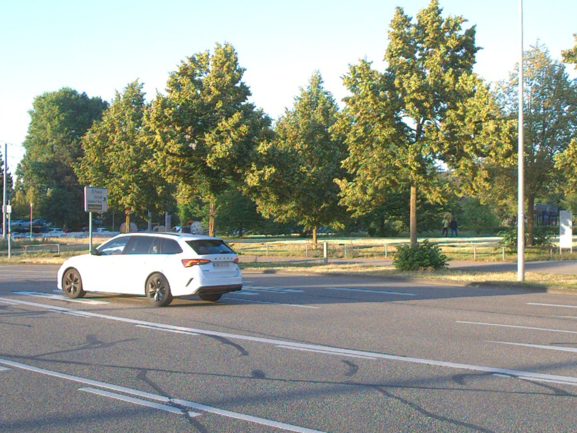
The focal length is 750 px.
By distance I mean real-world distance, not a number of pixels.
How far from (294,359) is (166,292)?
6508 millimetres

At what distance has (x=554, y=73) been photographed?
32.1 m

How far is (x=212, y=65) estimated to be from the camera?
32.8 meters

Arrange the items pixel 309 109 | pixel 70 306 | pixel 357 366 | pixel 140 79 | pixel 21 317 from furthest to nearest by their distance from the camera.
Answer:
pixel 140 79 > pixel 309 109 > pixel 70 306 > pixel 21 317 > pixel 357 366

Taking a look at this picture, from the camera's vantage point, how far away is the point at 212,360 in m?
8.82

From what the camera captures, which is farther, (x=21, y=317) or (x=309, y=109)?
(x=309, y=109)

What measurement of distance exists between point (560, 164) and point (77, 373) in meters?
17.4

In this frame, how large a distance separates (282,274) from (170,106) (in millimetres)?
9230

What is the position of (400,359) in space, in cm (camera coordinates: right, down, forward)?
(135, 165, 906)

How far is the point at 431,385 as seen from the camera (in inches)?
301

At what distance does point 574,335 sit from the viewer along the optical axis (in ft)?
37.6

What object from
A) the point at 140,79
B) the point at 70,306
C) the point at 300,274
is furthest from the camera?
the point at 140,79

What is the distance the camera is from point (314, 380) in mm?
7774

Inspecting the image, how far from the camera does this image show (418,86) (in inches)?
968

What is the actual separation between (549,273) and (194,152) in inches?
606

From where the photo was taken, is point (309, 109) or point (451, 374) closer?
point (451, 374)

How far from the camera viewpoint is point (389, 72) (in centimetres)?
2592

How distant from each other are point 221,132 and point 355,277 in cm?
1055

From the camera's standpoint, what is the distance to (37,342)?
10070 mm

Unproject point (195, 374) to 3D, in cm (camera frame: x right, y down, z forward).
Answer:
(-99, 159, 790)

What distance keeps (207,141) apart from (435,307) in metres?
17.8

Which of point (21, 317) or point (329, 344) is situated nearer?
point (329, 344)

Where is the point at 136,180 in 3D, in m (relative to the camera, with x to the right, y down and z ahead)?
(-9.14, -2.08, 44.79)
